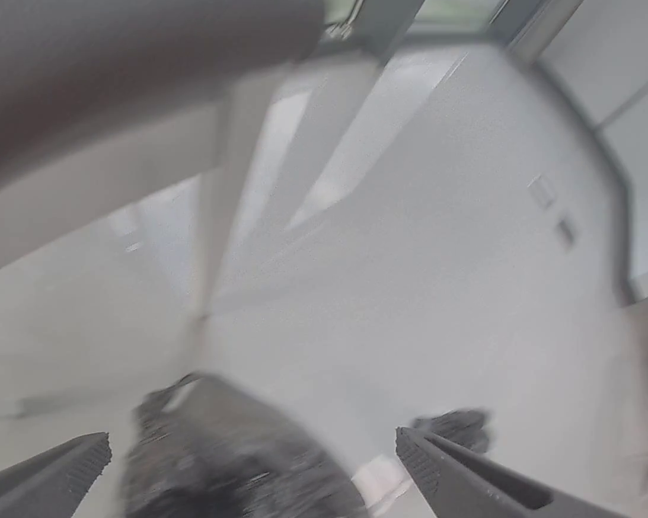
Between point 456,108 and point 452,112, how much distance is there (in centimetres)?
6.1

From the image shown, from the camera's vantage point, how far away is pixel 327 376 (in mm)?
510

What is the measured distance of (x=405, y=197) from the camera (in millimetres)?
772

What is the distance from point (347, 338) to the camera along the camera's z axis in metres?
0.554

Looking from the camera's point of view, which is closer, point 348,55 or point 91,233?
point 91,233

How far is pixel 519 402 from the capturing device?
2.234ft

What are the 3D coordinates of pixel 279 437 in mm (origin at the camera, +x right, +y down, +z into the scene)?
(-30, 145, 224)

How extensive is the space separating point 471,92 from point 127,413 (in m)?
1.676

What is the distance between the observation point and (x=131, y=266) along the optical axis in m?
0.444

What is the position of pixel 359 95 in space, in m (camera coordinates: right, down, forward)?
(0.125, -0.494, 0.904)

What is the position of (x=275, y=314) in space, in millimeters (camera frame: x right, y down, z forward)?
(-81, 94, 515)

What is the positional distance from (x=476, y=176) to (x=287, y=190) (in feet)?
2.202

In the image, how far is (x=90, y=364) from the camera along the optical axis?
35.6cm

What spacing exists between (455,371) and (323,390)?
311mm

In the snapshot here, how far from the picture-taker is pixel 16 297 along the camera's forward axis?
1.103ft

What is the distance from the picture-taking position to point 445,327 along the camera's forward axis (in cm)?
66.0

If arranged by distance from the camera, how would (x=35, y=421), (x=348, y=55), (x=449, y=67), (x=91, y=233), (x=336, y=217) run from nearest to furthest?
(x=35, y=421), (x=91, y=233), (x=336, y=217), (x=348, y=55), (x=449, y=67)

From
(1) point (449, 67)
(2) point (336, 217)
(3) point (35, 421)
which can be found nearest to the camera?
(3) point (35, 421)

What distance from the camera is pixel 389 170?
0.792 metres

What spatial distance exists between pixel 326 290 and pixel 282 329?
4.61 inches

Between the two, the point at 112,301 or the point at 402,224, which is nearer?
the point at 112,301

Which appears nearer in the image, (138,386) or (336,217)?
(138,386)

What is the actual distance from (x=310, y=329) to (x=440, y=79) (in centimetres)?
124.3
